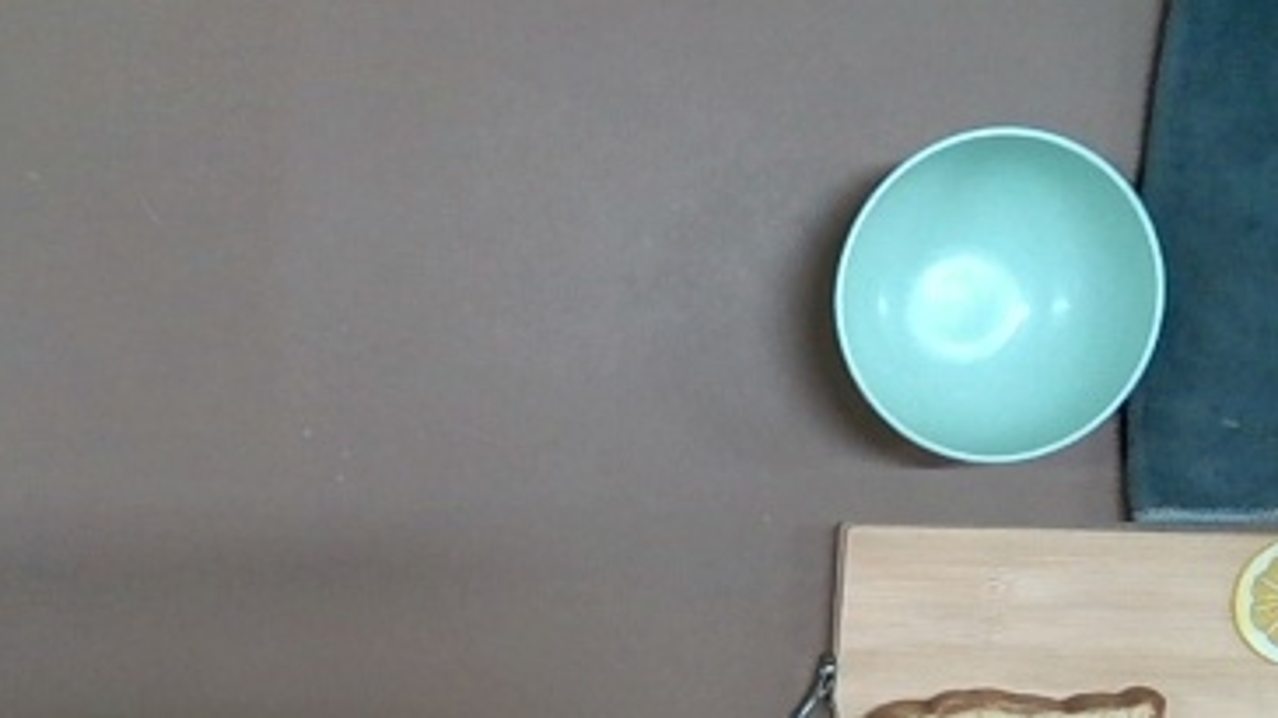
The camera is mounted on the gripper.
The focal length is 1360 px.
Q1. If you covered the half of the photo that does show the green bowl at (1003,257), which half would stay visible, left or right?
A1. left

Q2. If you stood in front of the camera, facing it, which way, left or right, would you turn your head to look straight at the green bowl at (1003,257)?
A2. left

